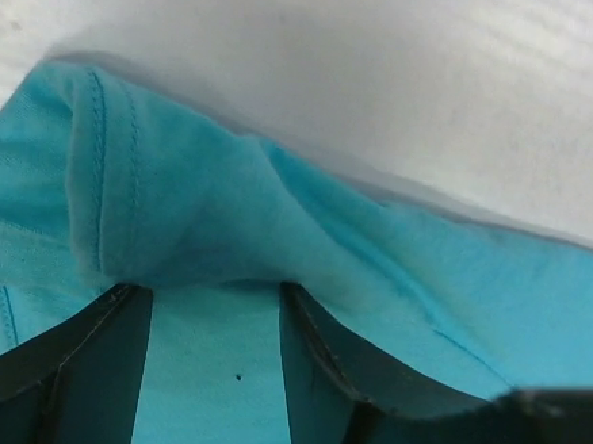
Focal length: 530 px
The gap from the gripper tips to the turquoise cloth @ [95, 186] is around 4.5 centimeters.
